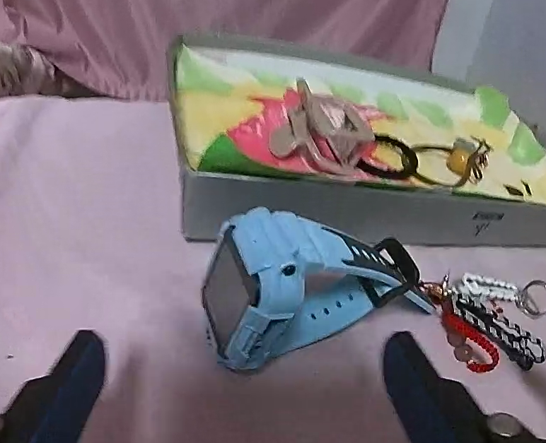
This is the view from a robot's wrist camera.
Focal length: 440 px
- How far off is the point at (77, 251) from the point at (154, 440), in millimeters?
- 92 millimeters
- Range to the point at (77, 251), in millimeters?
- 177 millimeters
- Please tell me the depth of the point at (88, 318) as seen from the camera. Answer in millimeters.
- 153 millimeters
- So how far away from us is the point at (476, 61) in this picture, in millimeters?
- 1352 millimeters
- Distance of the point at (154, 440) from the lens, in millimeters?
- 123 millimeters
